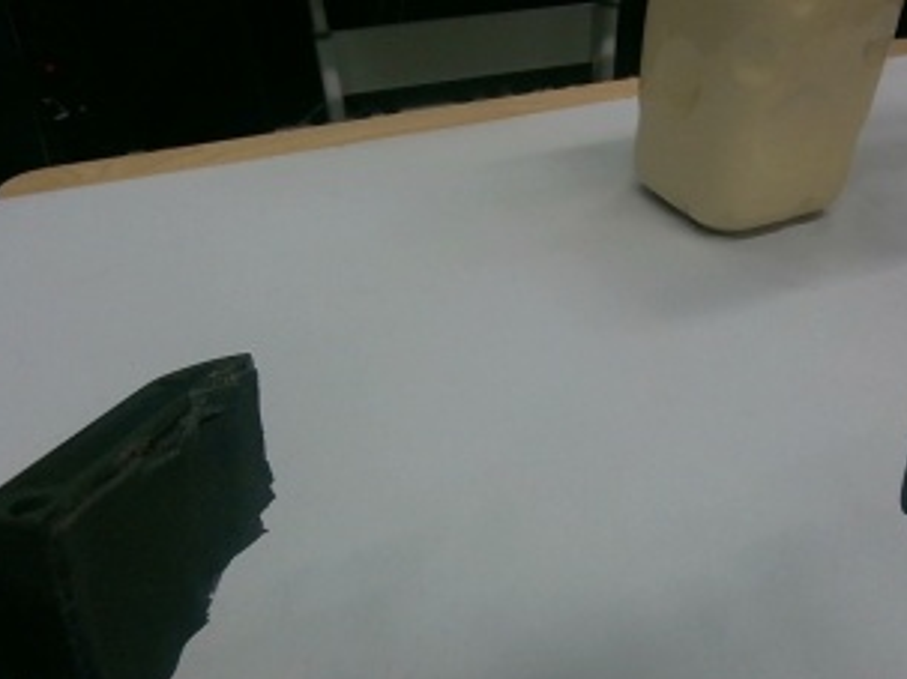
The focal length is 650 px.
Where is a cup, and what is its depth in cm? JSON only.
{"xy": [758, 106], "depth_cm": 25.5}
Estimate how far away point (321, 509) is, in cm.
18.4
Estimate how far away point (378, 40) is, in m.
1.55
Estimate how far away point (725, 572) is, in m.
0.17
